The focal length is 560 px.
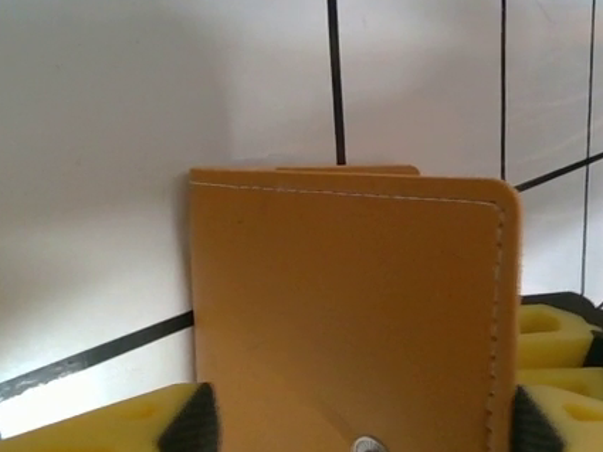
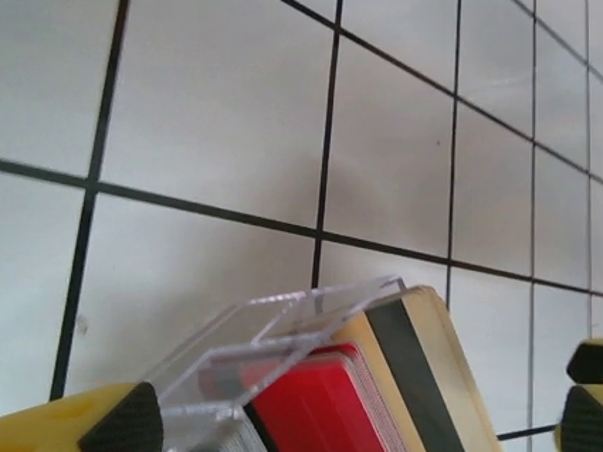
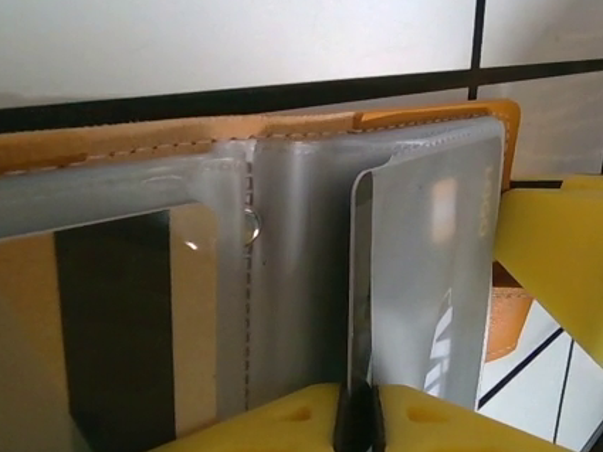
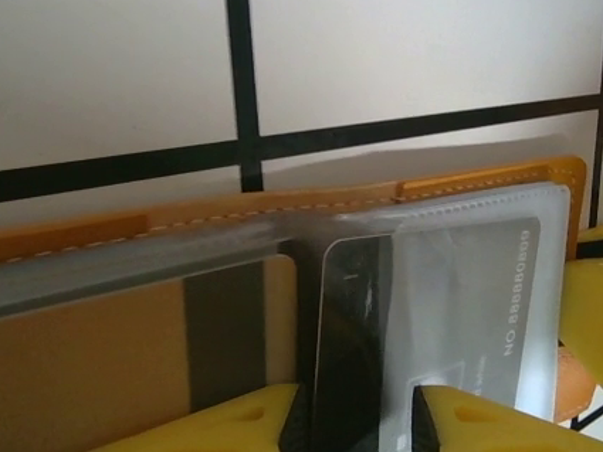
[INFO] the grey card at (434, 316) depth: 102mm
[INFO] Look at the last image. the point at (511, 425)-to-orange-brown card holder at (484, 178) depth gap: 44mm
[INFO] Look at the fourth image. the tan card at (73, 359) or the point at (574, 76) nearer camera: the tan card at (73, 359)
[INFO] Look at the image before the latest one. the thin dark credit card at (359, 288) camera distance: 84mm
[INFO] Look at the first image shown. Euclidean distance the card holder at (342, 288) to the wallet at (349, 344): 10mm
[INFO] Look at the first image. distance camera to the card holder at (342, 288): 101mm
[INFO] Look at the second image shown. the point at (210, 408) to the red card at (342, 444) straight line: 44mm
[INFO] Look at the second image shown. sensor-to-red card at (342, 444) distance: 175mm
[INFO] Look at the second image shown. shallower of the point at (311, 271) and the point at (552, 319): the point at (311, 271)
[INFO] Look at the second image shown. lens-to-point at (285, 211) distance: 239mm
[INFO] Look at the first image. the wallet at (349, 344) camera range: 102mm
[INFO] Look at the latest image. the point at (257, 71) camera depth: 87mm
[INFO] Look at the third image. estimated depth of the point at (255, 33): 79mm
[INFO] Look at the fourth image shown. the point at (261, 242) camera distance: 88mm
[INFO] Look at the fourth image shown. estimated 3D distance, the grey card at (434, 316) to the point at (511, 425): 31mm
